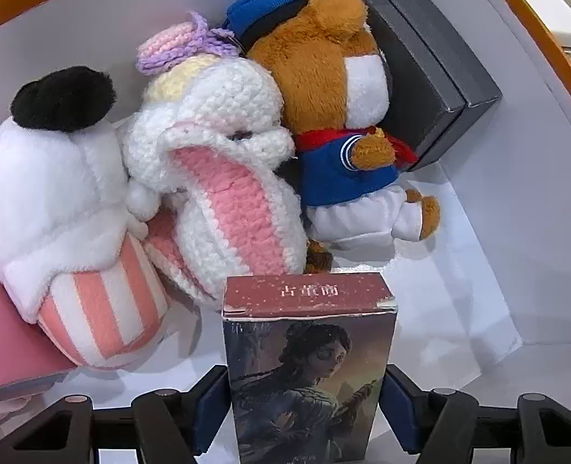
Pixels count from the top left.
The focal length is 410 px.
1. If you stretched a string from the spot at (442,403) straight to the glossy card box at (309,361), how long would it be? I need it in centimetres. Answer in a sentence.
The real-world distance between the spot at (442,403) and the glossy card box at (309,361) is approximately 4.0 centimetres.
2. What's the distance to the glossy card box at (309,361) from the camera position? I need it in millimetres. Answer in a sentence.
Seen from the camera, the glossy card box at (309,361) lies at a depth of 113 millimetres.
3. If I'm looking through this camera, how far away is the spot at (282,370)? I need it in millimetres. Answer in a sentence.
The camera is separated from the spot at (282,370) by 114 millimetres.
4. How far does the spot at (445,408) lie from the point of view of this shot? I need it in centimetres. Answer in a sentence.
Looking through the camera, the spot at (445,408) is about 8.6 centimetres away.
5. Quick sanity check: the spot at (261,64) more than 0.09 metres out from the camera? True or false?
True.
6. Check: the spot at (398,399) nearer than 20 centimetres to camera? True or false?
True.
